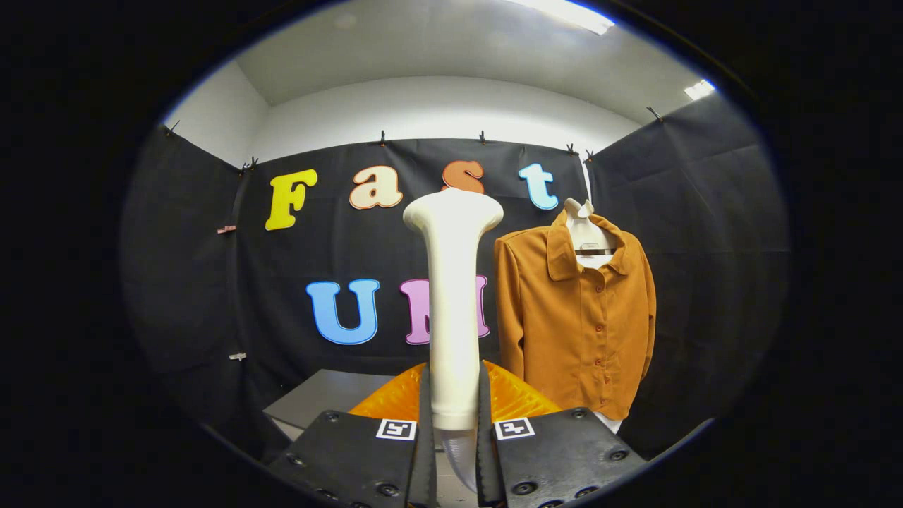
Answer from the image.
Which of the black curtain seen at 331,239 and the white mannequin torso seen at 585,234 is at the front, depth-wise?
white mannequin torso
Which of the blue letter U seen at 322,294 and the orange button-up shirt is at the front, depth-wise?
orange button-up shirt
